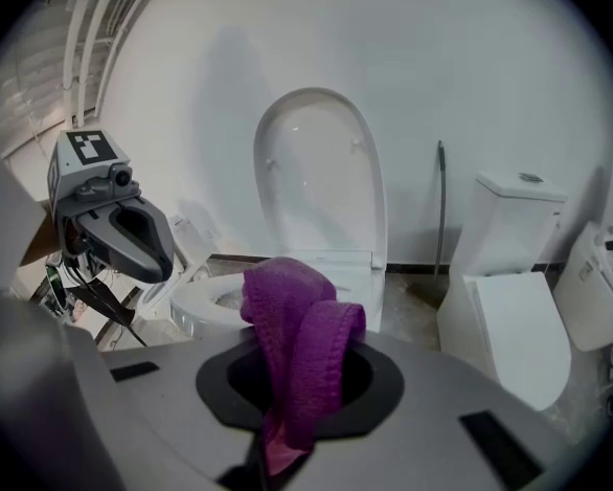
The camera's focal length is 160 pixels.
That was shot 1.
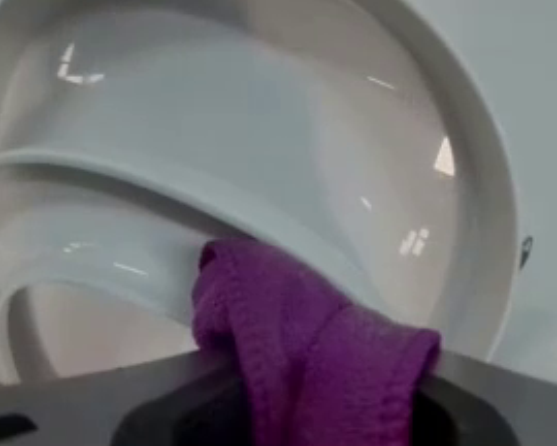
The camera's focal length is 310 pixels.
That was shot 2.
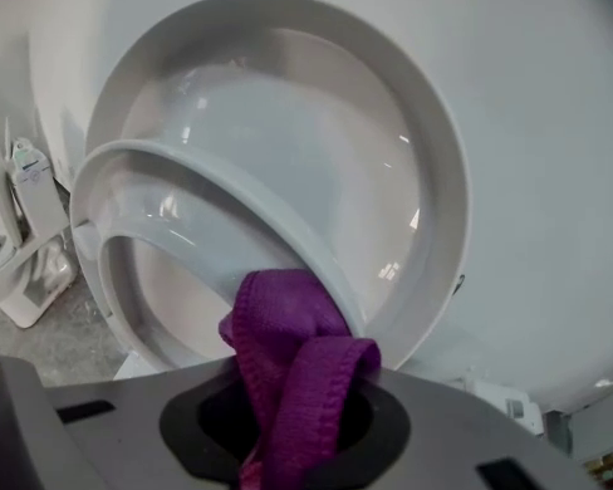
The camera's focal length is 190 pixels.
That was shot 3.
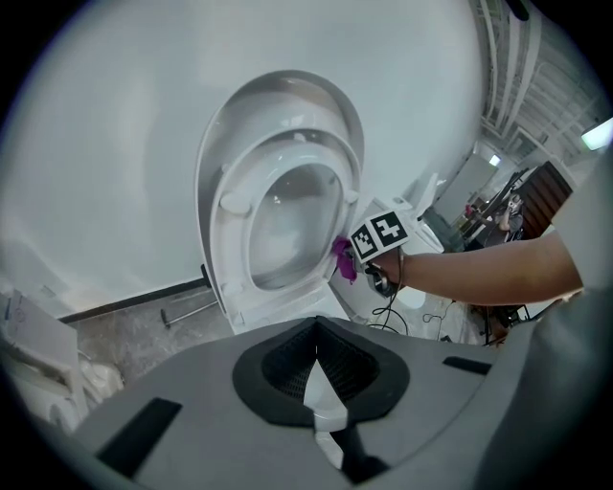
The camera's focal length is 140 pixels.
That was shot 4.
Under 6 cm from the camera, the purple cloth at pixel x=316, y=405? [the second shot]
no
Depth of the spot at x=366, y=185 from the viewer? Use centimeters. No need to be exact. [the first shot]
42 cm from the camera.
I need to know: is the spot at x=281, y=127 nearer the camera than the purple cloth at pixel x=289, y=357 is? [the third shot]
no
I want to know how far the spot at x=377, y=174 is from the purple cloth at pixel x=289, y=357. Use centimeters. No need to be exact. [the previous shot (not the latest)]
About 15 cm apart.
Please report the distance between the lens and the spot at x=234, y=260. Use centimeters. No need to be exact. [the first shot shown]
162 cm or so.
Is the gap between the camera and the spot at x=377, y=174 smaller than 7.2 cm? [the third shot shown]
no
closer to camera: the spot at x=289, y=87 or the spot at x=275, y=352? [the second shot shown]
It's the spot at x=275, y=352.
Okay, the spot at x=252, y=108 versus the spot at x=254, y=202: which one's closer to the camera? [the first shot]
The spot at x=252, y=108 is closer.
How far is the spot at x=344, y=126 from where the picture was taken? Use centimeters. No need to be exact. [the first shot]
Estimated at 35 cm.
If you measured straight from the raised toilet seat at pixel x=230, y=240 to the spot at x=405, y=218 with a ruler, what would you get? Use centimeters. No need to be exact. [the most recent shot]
About 183 cm apart.
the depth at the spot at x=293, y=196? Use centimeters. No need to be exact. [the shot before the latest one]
Its depth is about 15 cm.
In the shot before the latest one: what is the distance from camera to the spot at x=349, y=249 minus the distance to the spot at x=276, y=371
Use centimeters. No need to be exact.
That's about 8 cm.
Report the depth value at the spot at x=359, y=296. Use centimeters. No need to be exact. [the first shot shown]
Looks like 47 cm.
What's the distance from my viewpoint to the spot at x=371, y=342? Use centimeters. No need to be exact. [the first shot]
The spot at x=371, y=342 sits about 7 cm away.
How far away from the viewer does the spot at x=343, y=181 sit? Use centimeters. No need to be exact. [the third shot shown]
It's about 15 cm away.
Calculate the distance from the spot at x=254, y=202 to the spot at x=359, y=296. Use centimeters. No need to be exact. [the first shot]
It comes to 89 cm.
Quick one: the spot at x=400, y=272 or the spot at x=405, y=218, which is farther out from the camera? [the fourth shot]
The spot at x=405, y=218 is deeper.
